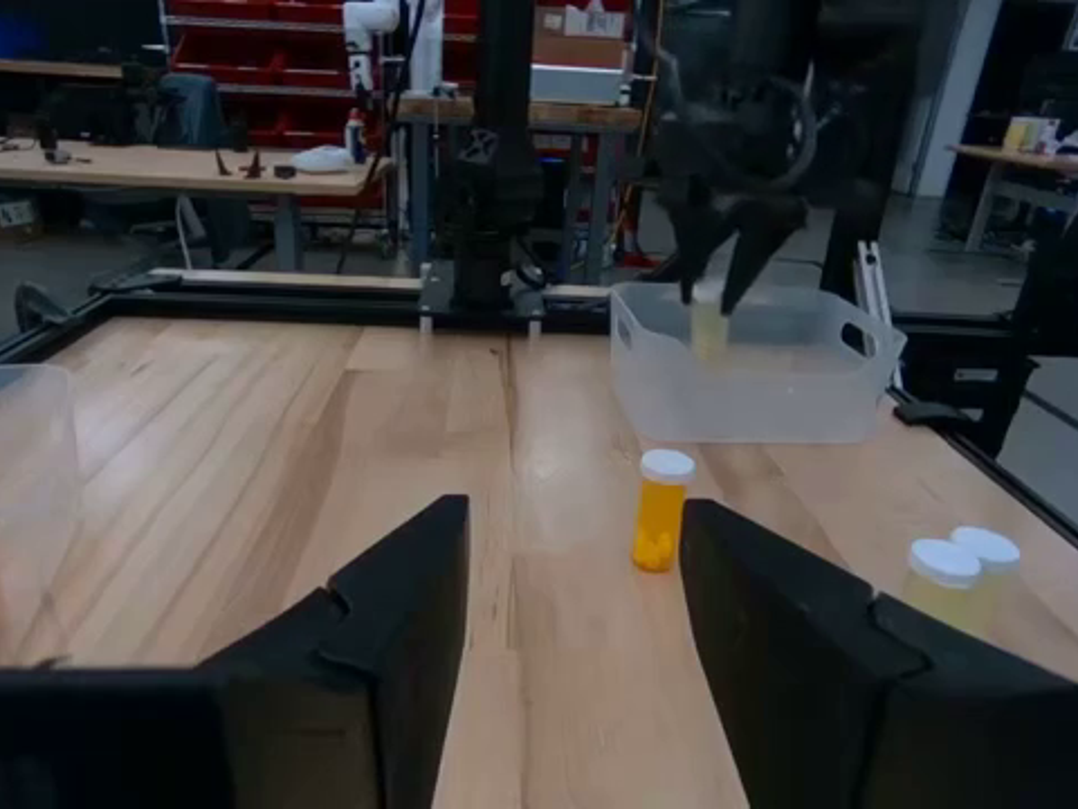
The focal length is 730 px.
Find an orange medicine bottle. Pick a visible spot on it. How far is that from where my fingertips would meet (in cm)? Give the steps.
Where the fingertips would meet: at (589, 538), depth ≈ 11.0 cm
Orange medicine bottle: at (668, 470), depth ≈ 36.6 cm
Ahead = object depth - fingertip depth = 36.6 - 11.0 = 25.6 cm
Right of the fingertips ≈ 6.3 cm
Down from the fingertips ≈ 1.1 cm
Distance = sqrt(ahead^2 + right^2 + down^2) = sqrt(25.6^2 + 6.3^2 + 1.1^2) = 26.4 cm
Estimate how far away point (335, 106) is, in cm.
330.2
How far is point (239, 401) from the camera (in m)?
0.537
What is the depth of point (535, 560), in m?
0.391
